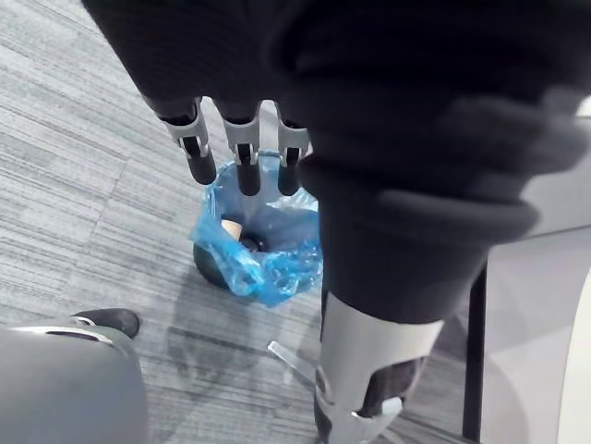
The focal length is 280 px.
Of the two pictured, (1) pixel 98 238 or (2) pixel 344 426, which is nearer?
(2) pixel 344 426

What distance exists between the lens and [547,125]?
46 mm

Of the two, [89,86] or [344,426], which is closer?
[344,426]

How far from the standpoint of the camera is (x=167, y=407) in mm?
517

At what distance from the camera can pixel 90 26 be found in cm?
58.5

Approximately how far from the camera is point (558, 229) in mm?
853

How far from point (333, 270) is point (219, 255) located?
330 millimetres

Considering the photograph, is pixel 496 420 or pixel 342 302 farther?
pixel 496 420

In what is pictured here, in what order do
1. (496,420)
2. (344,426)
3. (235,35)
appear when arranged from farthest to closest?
(496,420) > (344,426) > (235,35)

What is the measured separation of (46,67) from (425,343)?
783 mm

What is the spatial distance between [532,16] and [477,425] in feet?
3.538

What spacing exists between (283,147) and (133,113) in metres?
0.584

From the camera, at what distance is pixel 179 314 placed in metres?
0.554

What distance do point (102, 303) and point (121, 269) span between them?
0.215 ft

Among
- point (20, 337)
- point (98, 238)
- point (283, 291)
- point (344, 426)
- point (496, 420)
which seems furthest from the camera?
point (496, 420)

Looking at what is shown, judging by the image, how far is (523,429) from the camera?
2.456 ft

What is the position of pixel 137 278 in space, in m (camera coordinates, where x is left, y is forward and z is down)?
(0.317, 0.532, 0.090)

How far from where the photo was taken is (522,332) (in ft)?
2.763

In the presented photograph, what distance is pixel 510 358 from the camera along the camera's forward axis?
33.30 inches

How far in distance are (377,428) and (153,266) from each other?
551 millimetres

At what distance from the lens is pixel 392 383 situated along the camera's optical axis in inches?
3.14

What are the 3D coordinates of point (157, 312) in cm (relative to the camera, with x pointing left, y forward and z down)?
(28.1, 53.7, 15.5)

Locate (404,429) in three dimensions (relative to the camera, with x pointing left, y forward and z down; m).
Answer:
(-0.257, 0.705, 0.500)
